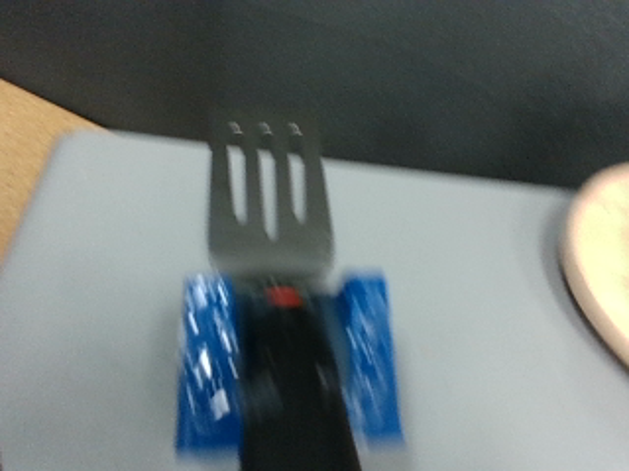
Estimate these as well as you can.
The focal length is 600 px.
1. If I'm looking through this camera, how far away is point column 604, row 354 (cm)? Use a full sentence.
Looking through the camera, point column 604, row 354 is about 19.9 cm away.
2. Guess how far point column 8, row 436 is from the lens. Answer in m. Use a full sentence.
The camera is separated from point column 8, row 436 by 0.159 m.
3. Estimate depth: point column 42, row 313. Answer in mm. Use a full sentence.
In camera coordinates, point column 42, row 313 has a depth of 180 mm.
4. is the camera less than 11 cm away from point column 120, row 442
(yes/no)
No
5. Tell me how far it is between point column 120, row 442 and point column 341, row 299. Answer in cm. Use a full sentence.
distance from point column 120, row 442 to point column 341, row 299 is roughly 7.1 cm
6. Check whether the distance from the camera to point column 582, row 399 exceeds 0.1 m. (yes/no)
Yes
